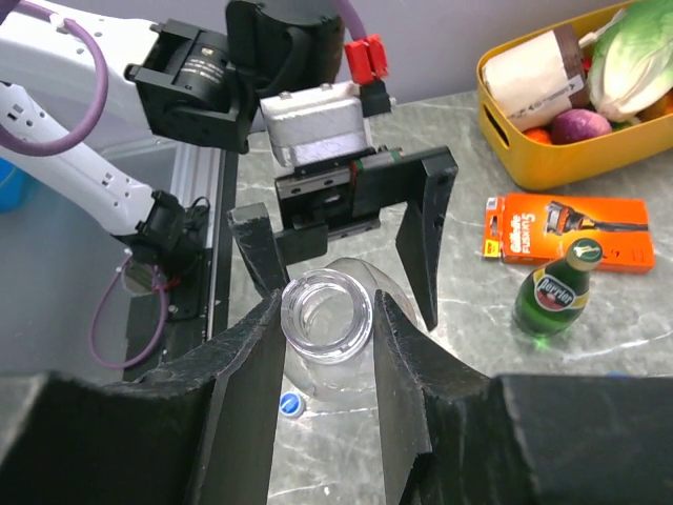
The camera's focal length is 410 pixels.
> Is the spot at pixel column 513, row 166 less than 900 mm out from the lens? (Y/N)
Y
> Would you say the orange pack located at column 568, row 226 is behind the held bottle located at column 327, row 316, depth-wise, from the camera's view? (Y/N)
Y
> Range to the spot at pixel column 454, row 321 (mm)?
544
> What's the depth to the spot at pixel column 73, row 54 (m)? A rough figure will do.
0.28
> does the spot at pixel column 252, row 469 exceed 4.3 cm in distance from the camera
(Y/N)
Y
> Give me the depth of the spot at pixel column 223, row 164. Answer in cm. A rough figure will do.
75
